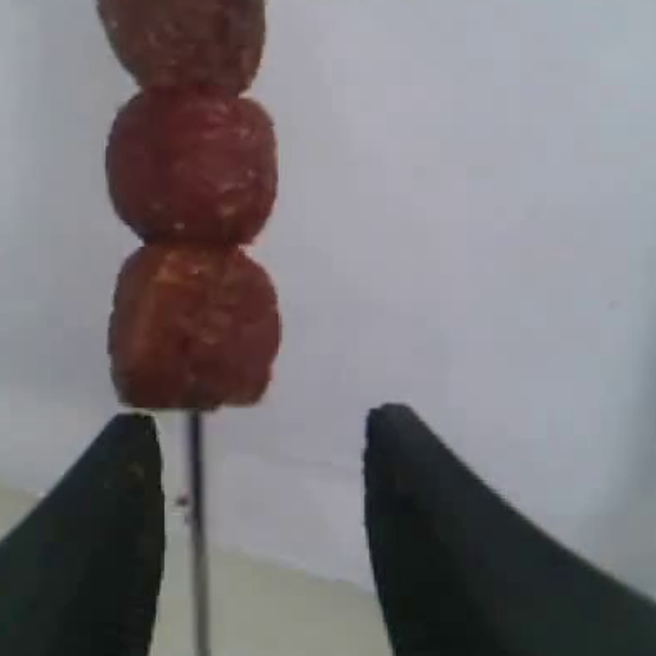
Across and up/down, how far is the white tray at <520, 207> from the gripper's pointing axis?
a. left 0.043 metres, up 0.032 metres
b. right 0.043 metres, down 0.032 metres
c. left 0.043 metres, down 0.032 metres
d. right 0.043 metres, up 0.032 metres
d
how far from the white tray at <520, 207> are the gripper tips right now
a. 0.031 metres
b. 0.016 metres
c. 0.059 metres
c
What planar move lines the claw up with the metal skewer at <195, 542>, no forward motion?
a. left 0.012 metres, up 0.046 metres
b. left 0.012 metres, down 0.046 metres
b
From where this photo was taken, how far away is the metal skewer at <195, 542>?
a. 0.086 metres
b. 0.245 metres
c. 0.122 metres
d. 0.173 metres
d
